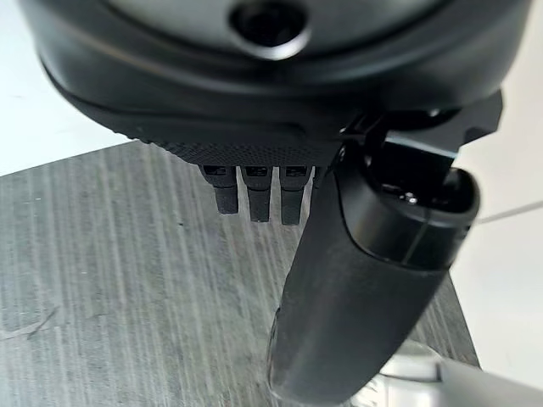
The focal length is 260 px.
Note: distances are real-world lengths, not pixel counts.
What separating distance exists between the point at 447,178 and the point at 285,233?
1.635 ft

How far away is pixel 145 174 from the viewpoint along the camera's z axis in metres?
0.58

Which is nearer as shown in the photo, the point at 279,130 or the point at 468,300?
the point at 279,130

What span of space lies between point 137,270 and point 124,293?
0.05 m

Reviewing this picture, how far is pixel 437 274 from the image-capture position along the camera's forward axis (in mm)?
61

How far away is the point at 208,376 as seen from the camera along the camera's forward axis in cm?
51.9

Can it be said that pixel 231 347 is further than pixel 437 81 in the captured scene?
Yes

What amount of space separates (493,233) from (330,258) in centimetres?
52.5

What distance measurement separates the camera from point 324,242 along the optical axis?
0.07 m

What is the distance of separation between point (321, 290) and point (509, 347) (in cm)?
60.4

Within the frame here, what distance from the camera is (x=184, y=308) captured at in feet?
1.76

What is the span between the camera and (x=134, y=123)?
6.3cm

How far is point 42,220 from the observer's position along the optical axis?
1.868 ft

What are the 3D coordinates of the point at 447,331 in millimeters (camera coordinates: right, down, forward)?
(359, 256, 564)

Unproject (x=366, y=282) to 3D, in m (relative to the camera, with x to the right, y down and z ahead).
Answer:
(0.021, 0.017, 0.065)

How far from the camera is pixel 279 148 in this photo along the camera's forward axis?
7.4 centimetres

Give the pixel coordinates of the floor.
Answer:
(102,280)

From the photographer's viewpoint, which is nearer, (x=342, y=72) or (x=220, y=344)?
(x=342, y=72)
